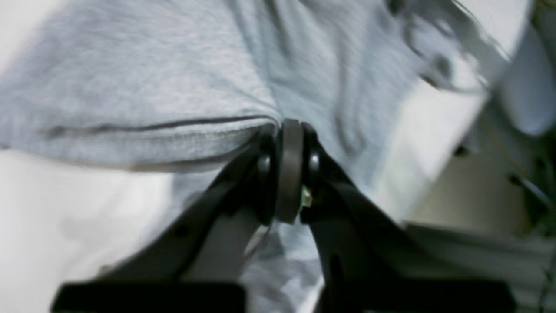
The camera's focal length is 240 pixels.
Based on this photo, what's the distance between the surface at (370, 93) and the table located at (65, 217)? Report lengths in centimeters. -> 28.7
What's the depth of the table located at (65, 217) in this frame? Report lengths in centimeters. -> 15.8
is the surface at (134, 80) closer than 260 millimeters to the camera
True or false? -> True
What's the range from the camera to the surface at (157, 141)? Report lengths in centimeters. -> 17.1
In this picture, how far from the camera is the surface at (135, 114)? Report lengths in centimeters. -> 16.7
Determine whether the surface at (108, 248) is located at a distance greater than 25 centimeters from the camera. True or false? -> False
